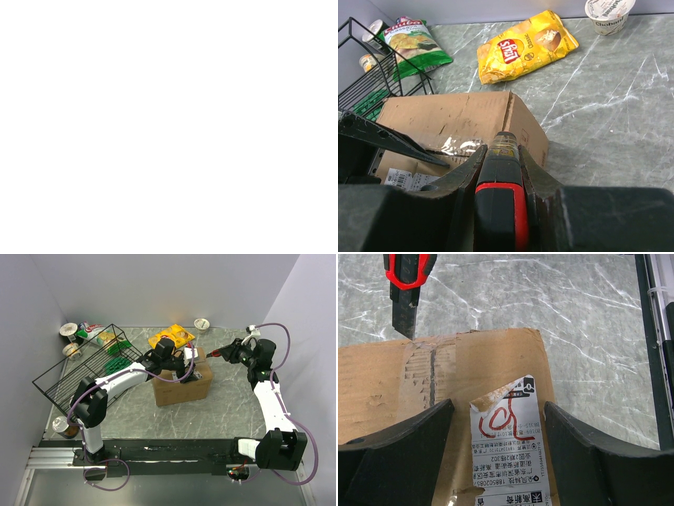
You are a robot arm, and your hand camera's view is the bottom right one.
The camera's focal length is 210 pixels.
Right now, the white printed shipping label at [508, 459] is 1.5in from the gripper tips.
